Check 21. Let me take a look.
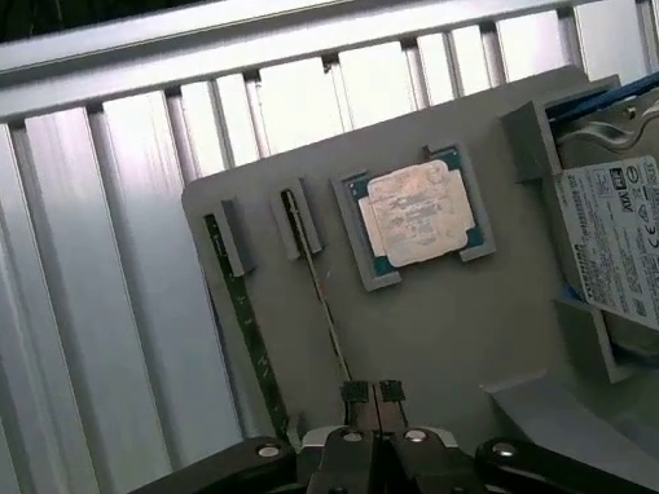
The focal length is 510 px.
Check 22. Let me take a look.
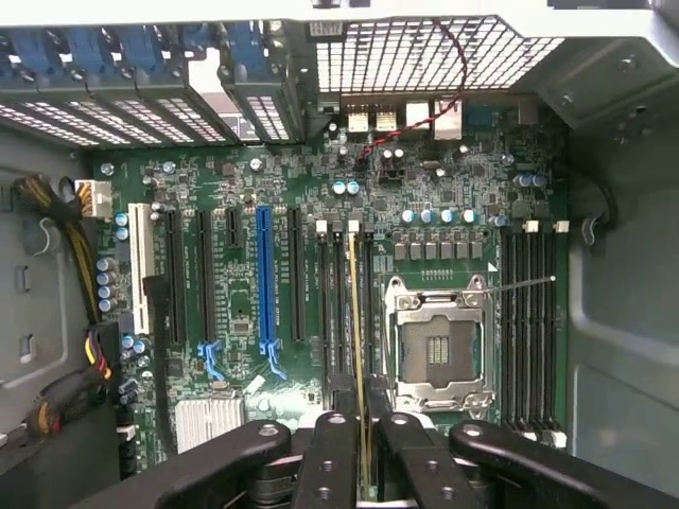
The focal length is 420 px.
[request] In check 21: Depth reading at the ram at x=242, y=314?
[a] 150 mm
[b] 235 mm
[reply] [b]
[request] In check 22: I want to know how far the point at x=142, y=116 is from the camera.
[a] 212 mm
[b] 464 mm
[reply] [a]
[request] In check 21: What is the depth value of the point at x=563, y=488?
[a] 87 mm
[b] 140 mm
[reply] [a]
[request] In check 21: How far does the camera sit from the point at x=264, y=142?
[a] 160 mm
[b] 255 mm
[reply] [b]
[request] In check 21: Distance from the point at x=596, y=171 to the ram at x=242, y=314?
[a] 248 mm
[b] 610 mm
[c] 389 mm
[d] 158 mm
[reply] [d]
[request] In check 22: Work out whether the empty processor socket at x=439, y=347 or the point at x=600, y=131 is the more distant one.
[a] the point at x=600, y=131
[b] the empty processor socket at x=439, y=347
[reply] [b]
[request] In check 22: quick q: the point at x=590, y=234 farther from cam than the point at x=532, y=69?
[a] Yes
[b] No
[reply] [a]
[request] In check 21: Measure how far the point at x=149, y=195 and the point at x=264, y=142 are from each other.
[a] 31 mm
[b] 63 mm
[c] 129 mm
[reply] [b]
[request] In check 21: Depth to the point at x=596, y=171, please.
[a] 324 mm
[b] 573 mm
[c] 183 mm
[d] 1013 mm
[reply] [c]
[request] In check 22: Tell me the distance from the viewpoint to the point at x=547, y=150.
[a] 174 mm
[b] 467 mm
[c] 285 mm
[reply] [c]
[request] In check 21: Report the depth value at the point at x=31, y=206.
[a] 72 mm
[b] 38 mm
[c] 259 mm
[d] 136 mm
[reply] [c]
